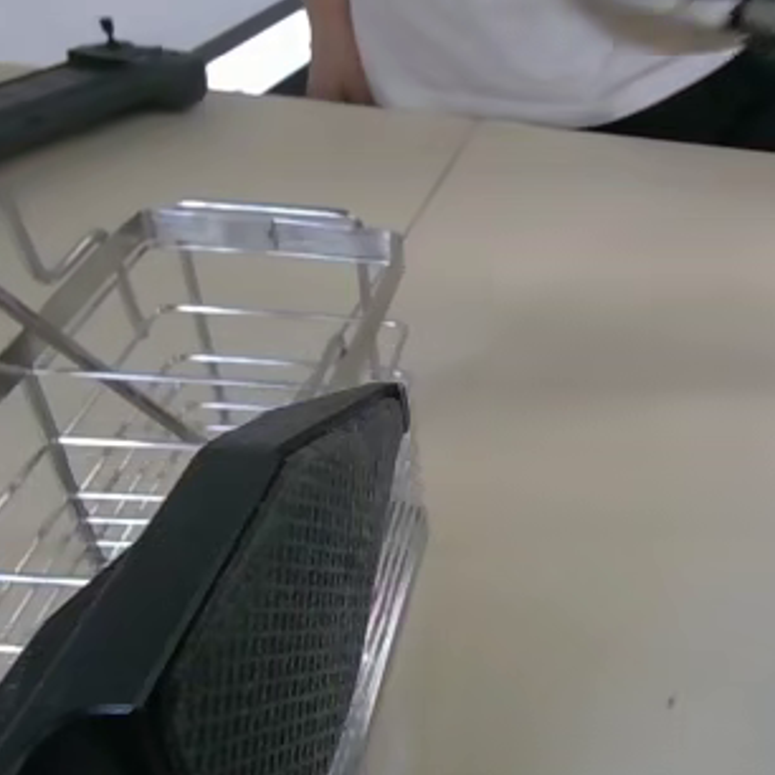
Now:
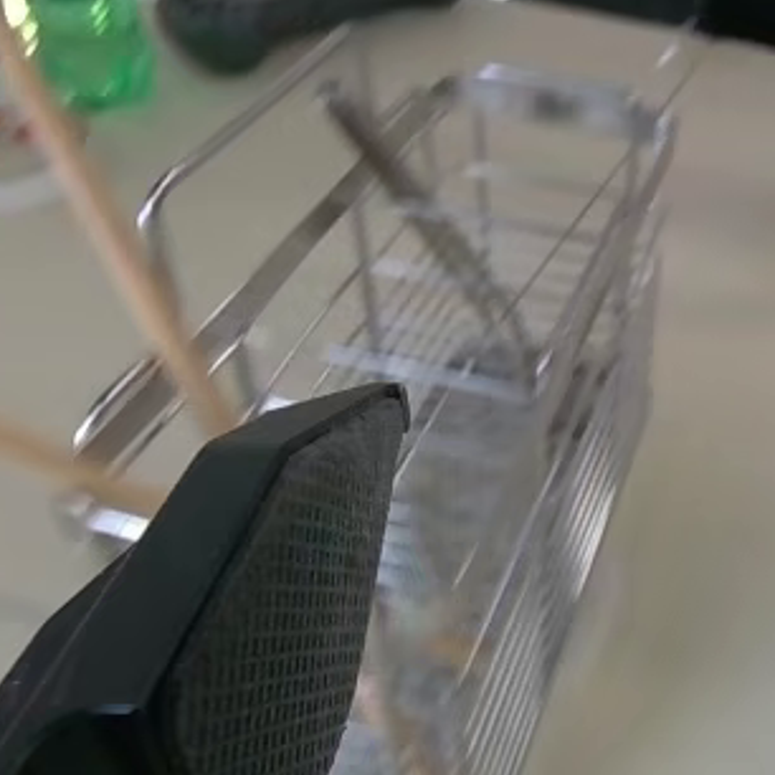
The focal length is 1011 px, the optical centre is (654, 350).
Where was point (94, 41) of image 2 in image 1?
out of view
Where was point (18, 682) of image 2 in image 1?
on the gripper
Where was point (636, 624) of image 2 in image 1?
out of view
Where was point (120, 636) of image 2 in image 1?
on the gripper
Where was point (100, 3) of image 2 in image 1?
out of view
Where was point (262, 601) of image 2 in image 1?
on the gripper
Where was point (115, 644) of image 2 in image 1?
on the gripper
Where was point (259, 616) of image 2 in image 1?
on the gripper
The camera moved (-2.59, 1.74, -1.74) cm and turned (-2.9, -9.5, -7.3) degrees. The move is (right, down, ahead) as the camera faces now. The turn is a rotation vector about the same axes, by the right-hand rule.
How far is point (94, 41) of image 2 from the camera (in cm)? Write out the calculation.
Match in image 1: out of view, so can't triangulate
Depth ≈ 55.6 cm
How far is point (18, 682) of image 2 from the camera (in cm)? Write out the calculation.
Match in image 1: it moves with the camera, so can't triangulate
Depth ≈ 5.9 cm
